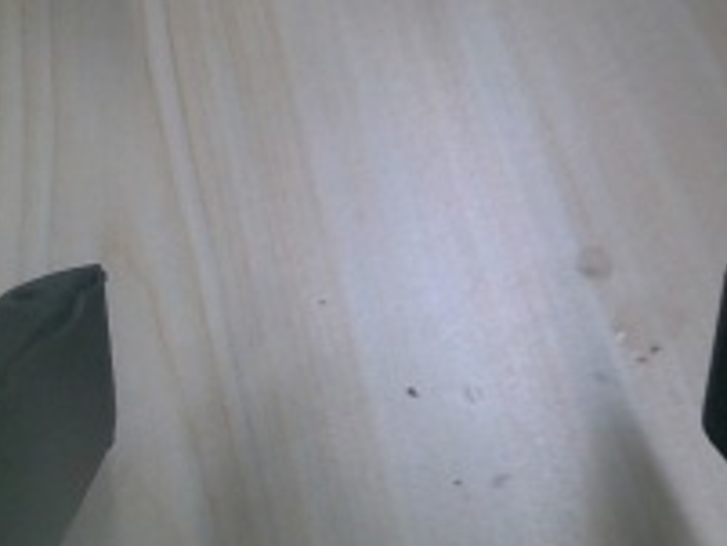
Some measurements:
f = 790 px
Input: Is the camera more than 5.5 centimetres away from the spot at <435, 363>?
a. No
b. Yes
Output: b
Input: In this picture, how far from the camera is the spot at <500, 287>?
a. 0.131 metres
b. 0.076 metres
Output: a
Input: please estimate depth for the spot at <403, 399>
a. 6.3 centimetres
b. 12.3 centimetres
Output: b
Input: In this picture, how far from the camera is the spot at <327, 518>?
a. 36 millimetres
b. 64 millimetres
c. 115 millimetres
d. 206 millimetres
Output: c
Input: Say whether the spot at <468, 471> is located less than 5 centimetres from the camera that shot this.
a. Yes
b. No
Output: b
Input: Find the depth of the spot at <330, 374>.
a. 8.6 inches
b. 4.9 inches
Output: b
